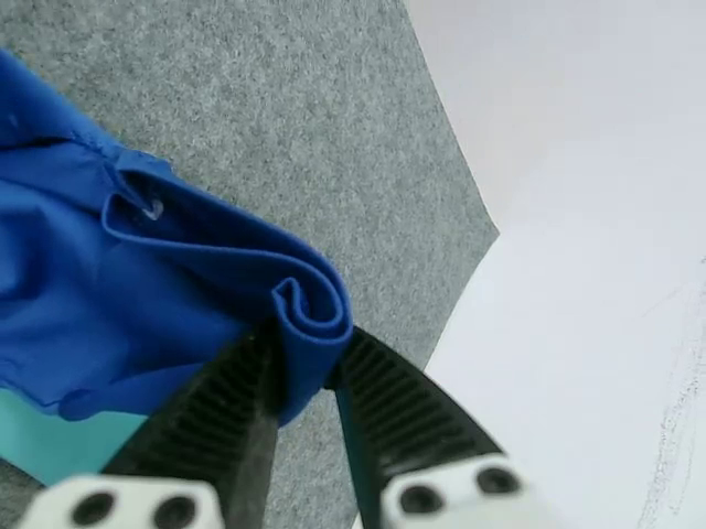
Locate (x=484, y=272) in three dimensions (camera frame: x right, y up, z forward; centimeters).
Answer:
(15.9, -1.5, 58.1)

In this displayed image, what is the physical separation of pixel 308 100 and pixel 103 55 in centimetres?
13.8

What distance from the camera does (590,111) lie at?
63.5 centimetres

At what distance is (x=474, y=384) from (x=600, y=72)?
453 mm

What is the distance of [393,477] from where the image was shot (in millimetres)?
83

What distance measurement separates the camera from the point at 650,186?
536mm

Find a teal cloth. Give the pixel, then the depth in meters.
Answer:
[66, 446], 0.244 meters

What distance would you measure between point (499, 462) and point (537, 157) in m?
0.621

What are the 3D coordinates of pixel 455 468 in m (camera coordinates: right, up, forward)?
(0.017, -0.034, 0.081)

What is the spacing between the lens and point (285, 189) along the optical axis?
344 millimetres

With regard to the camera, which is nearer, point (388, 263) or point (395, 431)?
point (395, 431)

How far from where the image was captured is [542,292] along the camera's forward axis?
21.03 inches

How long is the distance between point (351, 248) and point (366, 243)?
0.021m

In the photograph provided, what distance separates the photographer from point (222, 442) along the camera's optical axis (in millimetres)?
92

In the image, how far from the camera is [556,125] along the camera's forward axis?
654 mm

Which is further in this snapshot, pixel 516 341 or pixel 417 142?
pixel 516 341

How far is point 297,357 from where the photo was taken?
0.397 ft

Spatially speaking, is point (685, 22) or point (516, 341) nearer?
point (516, 341)
